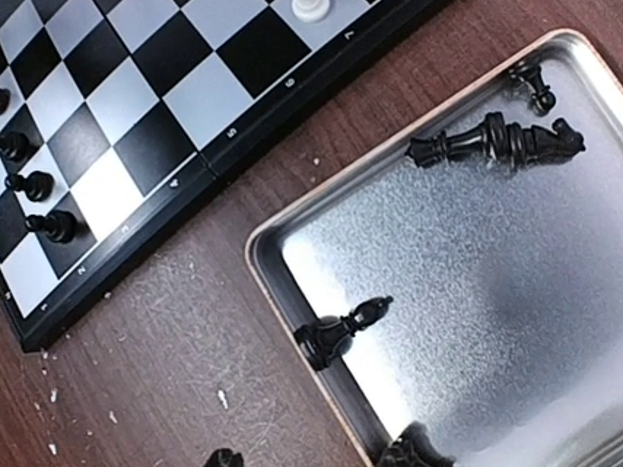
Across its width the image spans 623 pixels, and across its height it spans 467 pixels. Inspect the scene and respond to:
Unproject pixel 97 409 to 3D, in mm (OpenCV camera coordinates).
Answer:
(-109, 92, 229)

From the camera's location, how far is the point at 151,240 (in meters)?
0.212

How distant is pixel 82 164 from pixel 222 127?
0.245 ft

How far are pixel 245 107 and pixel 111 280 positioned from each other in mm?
103

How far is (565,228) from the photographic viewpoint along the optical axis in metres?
0.183

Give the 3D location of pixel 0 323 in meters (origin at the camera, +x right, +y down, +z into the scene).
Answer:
(-0.181, 0.055, 0.247)

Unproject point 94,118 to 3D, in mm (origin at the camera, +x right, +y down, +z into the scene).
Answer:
(-104, -54, 217)

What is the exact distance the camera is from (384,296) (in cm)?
19.8

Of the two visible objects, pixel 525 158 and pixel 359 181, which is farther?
pixel 359 181

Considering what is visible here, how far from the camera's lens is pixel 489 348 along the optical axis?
0.188 metres

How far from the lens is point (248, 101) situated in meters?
0.199

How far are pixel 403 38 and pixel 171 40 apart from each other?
0.344 feet

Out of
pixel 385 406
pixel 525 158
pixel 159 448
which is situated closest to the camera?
pixel 525 158

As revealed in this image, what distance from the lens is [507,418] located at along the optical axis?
185 mm

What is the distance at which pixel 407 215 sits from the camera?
0.198 m

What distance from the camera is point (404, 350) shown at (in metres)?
0.195

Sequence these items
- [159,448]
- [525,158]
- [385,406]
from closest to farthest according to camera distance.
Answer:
[525,158] → [385,406] → [159,448]

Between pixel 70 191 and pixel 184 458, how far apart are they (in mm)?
139

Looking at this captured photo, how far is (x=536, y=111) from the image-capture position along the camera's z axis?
0.612ft

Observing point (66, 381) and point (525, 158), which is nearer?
point (525, 158)

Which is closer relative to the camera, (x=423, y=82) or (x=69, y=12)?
(x=423, y=82)

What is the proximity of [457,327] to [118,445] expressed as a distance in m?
0.174

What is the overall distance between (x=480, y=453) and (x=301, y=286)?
4.12 inches
